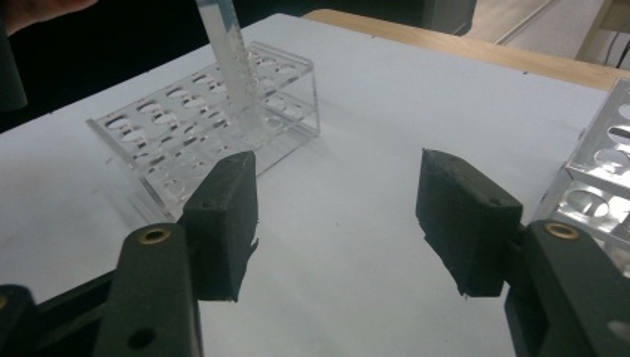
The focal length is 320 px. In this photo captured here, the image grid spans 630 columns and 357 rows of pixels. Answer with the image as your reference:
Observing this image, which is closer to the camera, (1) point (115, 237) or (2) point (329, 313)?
(2) point (329, 313)

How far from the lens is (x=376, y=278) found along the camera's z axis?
0.200 meters

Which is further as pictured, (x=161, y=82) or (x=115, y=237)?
(x=161, y=82)

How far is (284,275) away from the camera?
0.680ft

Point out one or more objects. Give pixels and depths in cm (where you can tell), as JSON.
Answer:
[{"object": "clear rack", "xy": [201, 127]}, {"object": "tube", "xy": [231, 55], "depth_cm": 16.0}]

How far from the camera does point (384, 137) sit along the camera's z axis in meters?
0.295

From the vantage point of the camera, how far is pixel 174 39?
2.056 feet

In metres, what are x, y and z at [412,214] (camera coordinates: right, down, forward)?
(0.070, 0.026, 0.231)

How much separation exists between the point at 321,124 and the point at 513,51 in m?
0.303

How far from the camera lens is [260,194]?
0.261 meters

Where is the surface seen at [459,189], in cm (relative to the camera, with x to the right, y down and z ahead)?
(3.7, 0.3, 8.3)

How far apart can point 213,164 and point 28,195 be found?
188 mm

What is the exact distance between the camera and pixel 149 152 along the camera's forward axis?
202 millimetres

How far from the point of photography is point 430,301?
18.7 cm

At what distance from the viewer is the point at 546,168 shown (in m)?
0.250

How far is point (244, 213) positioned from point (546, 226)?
72 millimetres

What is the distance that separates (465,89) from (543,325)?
31.9cm

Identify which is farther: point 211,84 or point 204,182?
point 211,84
